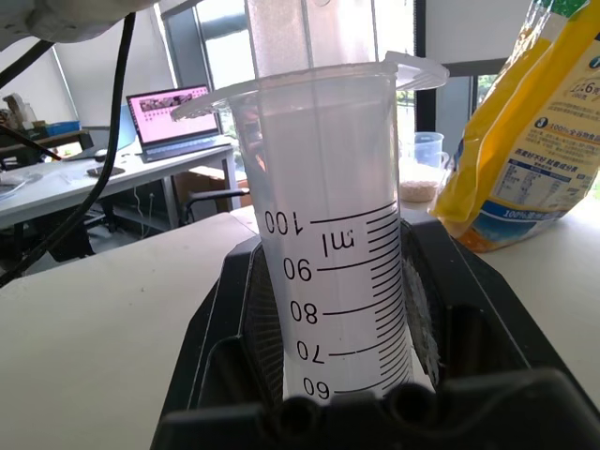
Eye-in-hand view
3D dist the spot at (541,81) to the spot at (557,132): 50 millimetres
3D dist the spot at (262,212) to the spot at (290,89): 26 millimetres
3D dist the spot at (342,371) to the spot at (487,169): 320 millimetres
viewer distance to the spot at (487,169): 342 millimetres
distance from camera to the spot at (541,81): 284 millimetres
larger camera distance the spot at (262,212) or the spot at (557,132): The spot at (557,132)
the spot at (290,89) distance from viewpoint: 69 millimetres
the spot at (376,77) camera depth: 70 millimetres
